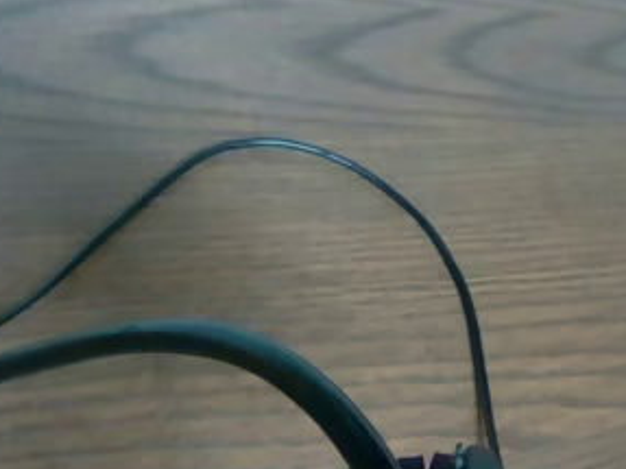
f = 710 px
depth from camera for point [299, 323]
0.348 meters
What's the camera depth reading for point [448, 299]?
0.369 meters
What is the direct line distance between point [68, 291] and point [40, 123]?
0.092 meters
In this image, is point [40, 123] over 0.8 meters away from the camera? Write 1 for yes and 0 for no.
0
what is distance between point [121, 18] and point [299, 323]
0.202 meters
